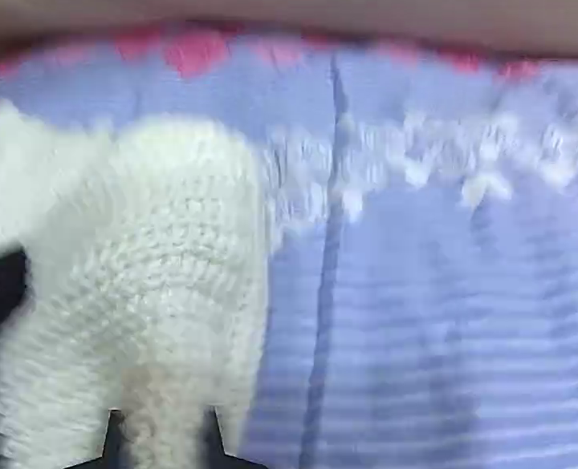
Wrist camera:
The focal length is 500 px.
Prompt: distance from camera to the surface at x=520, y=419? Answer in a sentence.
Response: The z-distance from the camera to the surface at x=520, y=419 is 137 mm.

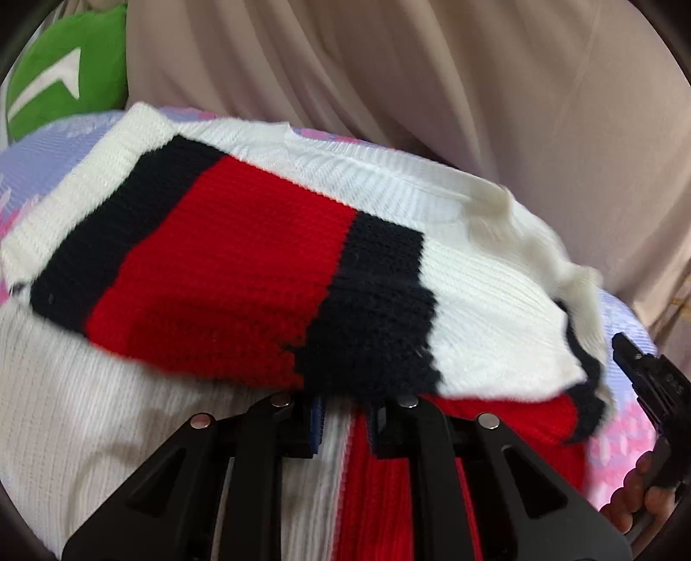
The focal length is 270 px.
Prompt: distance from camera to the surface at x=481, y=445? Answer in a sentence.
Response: The z-distance from the camera to the surface at x=481, y=445 is 55 mm.

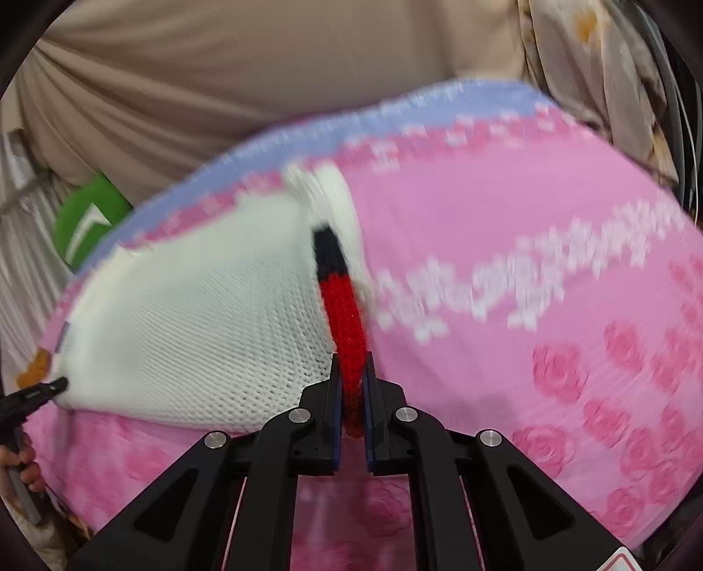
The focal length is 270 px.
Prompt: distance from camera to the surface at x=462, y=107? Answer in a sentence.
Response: The z-distance from the camera to the surface at x=462, y=107 is 389 mm.

